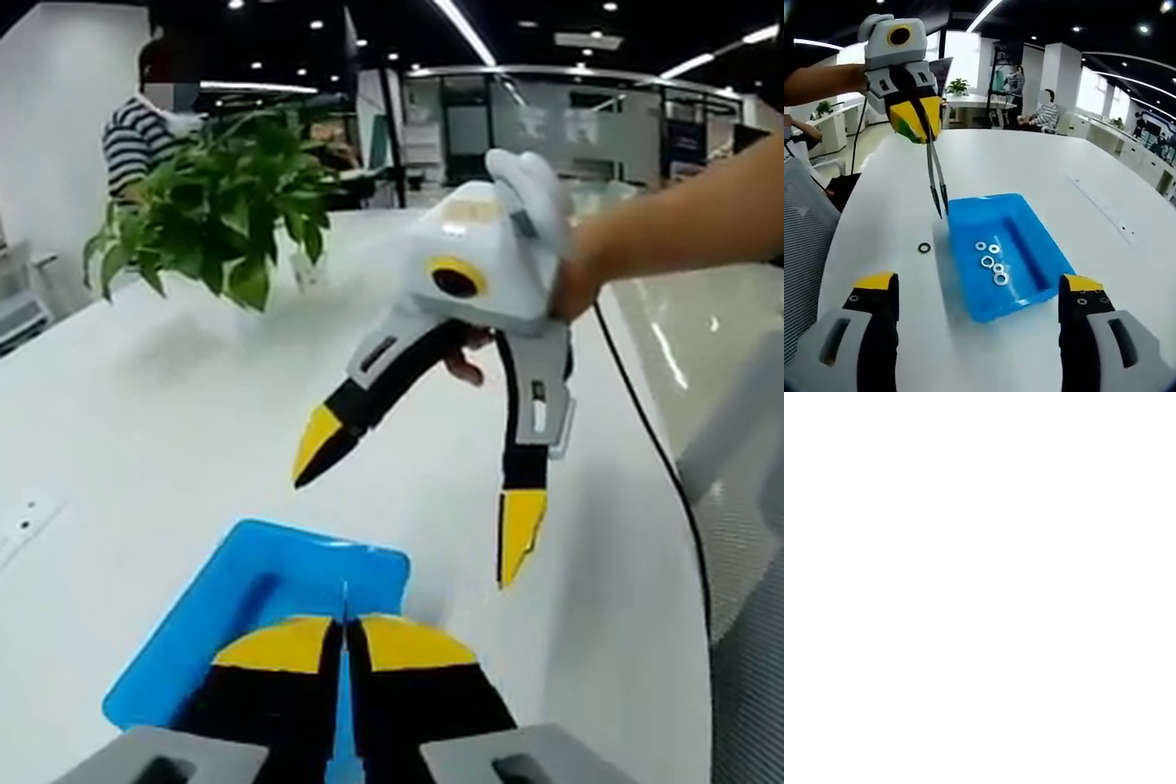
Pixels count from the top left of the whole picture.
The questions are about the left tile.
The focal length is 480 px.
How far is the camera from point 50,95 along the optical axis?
2.082 meters

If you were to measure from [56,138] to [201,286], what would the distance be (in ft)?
8.362

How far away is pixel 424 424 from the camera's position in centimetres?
48.7

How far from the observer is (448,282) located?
21.7 cm

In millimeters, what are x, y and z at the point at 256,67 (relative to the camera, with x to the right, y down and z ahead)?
(-1448, -3760, 4371)

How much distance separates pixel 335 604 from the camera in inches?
11.80

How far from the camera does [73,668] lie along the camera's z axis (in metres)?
0.237

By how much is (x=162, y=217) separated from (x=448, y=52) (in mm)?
5936

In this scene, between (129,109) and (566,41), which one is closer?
(129,109)

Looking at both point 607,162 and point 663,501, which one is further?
point 607,162

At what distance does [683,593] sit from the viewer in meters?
0.276

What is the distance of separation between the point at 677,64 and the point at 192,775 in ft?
22.955

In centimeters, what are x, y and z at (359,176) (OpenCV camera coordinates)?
(-11.7, -87.5, 179.7)

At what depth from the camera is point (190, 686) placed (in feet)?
0.779

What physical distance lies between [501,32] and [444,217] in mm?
6173

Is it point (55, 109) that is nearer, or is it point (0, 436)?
point (0, 436)

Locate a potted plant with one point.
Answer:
[217, 199]

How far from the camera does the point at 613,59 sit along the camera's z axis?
4480 mm
